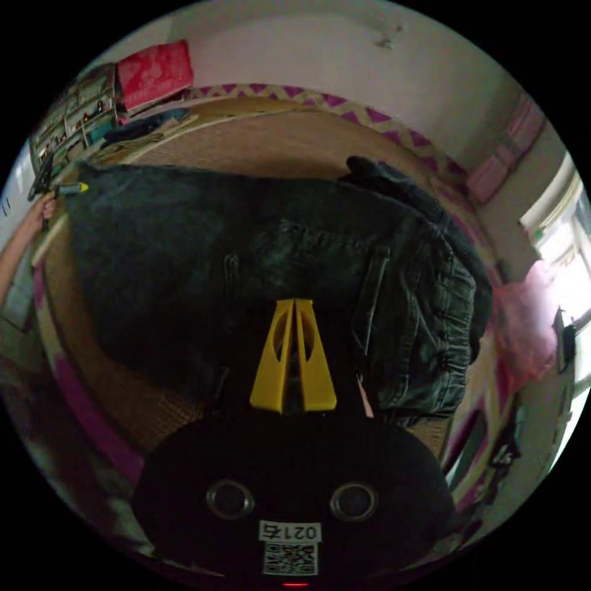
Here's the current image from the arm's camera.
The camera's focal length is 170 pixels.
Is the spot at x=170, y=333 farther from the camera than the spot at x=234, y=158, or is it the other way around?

The spot at x=234, y=158

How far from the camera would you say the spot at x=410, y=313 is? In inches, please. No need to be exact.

About 8 inches

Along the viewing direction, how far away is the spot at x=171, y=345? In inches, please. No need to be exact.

About 7 inches

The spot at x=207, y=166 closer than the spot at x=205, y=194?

No

